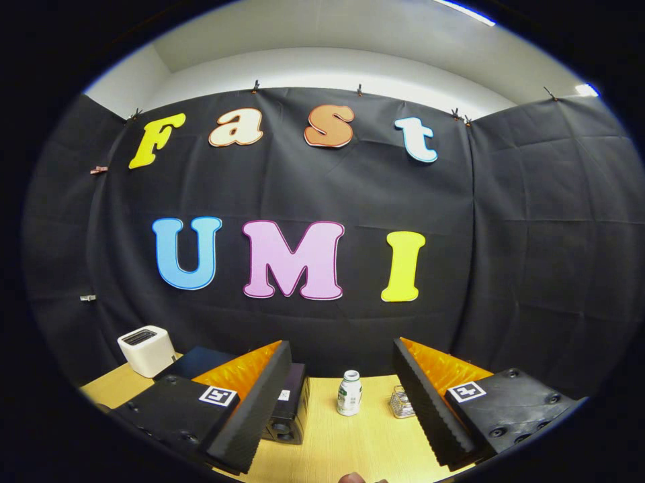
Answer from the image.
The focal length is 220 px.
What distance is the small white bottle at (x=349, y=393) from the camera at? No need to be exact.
It's 43 cm away.
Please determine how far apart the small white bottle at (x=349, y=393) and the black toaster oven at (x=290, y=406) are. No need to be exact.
Around 21 cm, point to point.
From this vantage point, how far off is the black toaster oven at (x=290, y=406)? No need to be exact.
It's 29 cm away.
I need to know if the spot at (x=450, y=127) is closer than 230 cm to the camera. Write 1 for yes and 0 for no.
1
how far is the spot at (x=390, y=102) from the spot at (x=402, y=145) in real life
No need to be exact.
About 34 cm, straight-line.
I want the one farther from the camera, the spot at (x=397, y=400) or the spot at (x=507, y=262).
Farther: the spot at (x=507, y=262)
